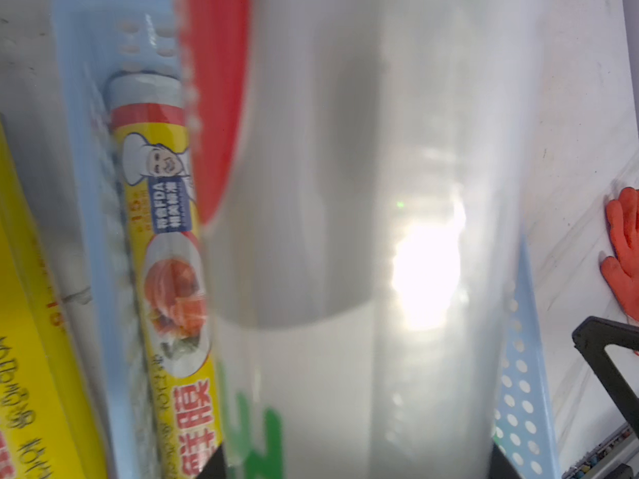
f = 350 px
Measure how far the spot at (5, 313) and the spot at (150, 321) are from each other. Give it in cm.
5.4
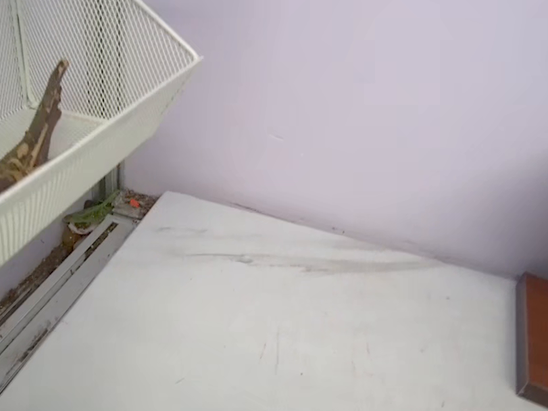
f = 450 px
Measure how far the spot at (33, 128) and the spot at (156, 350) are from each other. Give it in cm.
17.9
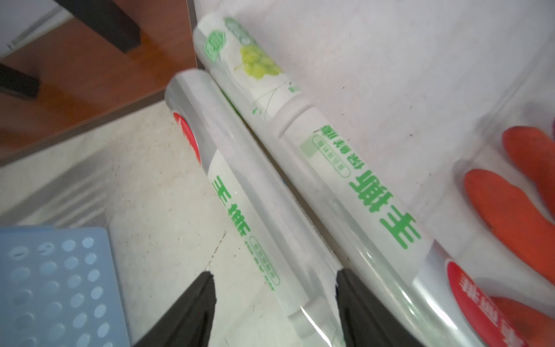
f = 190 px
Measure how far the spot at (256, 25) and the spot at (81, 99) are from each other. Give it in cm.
22.4
